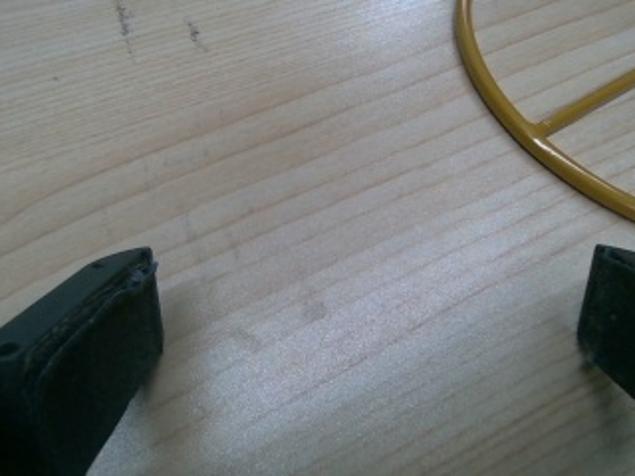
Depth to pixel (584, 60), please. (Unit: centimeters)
14.9 cm
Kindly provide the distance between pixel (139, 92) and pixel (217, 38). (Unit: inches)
1.4 in
